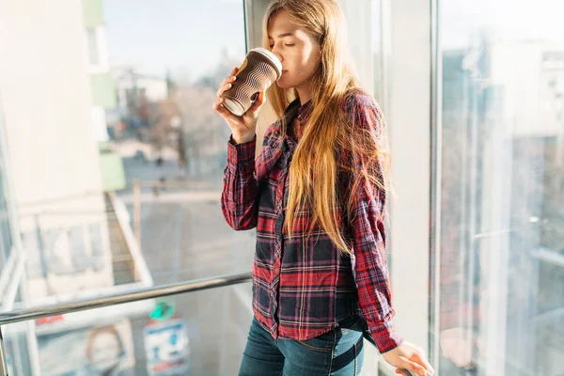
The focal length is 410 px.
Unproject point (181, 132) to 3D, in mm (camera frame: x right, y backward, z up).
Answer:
(-480, -1986, 268)

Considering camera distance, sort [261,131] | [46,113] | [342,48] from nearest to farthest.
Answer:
[342,48], [261,131], [46,113]

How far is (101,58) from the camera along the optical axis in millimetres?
1726

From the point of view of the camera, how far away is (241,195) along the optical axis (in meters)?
0.91

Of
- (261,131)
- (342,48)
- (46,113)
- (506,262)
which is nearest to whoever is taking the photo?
(342,48)

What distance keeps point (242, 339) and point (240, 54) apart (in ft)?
4.34

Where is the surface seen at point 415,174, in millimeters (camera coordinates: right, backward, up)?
(399, -1241, 41)

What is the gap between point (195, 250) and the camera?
2.12 m

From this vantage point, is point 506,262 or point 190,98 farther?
point 190,98

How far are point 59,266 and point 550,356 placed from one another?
195 centimetres

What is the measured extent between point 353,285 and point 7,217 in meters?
1.73

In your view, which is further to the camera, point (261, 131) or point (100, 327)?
point (100, 327)

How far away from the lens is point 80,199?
1898 millimetres

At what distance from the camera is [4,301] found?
1.58 metres

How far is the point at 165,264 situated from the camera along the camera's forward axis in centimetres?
211

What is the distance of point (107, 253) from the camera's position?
6.55 feet

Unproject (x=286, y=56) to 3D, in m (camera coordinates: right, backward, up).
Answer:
(0.01, -0.82, 0.26)

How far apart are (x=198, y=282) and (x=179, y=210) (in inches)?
37.5

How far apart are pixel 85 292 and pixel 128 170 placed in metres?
0.64

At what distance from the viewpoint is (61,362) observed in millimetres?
1756

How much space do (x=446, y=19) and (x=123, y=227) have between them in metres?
1.62

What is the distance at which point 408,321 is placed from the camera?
52.8 inches
